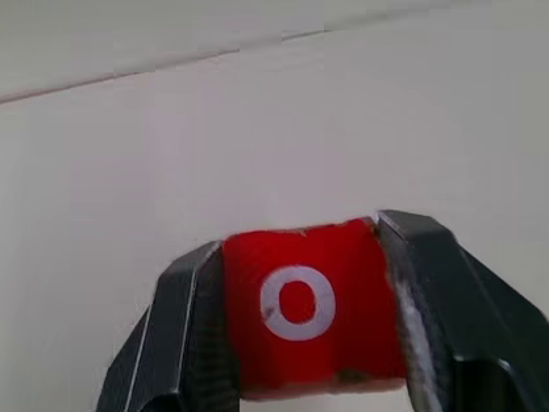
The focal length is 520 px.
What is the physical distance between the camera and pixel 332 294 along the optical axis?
95 mm

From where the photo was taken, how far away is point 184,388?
0.064 metres

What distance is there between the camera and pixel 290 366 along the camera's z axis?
9.1 centimetres

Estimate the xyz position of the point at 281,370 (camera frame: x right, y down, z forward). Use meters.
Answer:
(0.001, 0.029, 0.091)

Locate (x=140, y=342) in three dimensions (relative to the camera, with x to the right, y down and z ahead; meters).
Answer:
(-0.019, 0.019, 0.070)

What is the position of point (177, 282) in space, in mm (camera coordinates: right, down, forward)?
(-15, 12, 80)

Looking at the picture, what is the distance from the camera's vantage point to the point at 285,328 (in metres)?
0.093

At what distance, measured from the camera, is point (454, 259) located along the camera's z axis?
0.074m

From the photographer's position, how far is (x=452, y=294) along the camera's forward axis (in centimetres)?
6.9

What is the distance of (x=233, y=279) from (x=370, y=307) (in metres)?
0.025

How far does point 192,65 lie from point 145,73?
23mm

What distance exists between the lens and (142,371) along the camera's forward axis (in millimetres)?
66

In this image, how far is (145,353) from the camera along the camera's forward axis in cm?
6.8

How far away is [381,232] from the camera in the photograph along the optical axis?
0.096m
